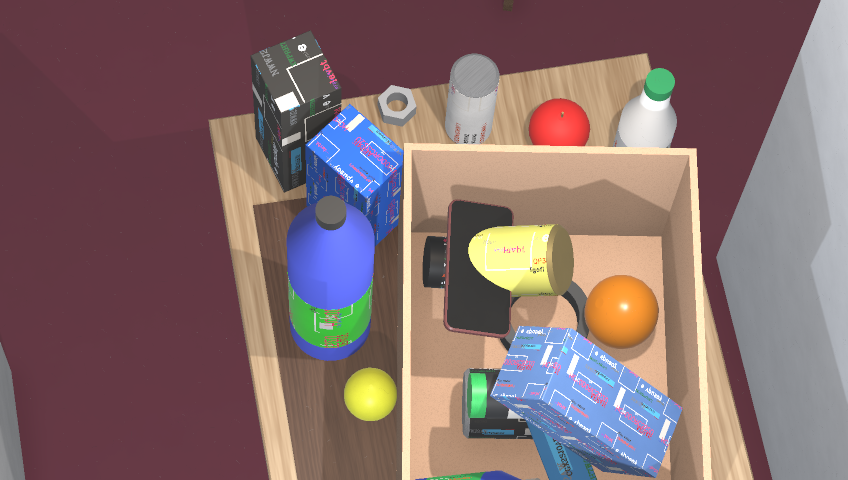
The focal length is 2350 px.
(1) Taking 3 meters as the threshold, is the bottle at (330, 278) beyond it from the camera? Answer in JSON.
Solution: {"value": false}
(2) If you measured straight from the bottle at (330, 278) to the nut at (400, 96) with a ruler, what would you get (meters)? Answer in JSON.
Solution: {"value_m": 0.39}
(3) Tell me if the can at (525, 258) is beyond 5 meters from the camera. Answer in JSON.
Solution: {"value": false}
